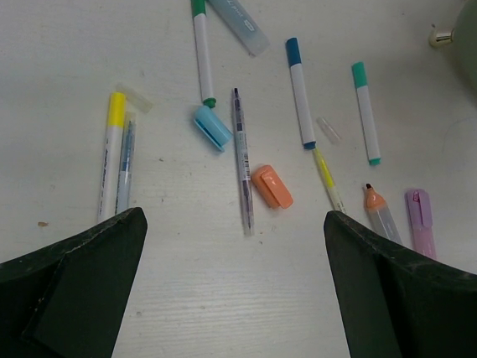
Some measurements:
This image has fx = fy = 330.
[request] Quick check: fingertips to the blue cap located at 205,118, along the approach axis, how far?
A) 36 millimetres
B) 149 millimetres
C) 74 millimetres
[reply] B
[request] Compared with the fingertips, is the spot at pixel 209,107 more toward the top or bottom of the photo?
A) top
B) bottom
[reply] A
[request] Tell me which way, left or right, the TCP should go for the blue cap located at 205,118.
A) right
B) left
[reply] B
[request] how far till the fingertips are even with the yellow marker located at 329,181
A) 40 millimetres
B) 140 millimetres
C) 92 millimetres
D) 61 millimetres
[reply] B
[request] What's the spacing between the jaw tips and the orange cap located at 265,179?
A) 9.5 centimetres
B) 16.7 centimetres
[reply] B
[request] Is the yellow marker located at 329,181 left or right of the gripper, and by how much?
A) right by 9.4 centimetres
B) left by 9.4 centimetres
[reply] A
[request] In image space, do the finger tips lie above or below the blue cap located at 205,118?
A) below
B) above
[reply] A
